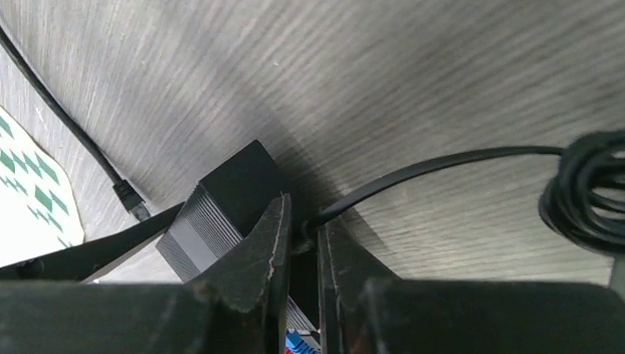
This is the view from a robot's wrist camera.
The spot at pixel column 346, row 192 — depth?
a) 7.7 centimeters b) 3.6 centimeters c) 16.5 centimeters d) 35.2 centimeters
c) 16.5 centimeters
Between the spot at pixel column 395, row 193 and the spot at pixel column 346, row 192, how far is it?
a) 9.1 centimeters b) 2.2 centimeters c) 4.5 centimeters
b) 2.2 centimeters
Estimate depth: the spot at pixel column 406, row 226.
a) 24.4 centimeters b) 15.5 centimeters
b) 15.5 centimeters
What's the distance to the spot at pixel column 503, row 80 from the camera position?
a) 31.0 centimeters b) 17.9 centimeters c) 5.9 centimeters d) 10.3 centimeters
d) 10.3 centimeters
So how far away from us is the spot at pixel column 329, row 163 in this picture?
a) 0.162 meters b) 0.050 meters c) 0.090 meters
a) 0.162 meters
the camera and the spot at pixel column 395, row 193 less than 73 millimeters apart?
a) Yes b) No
b) No
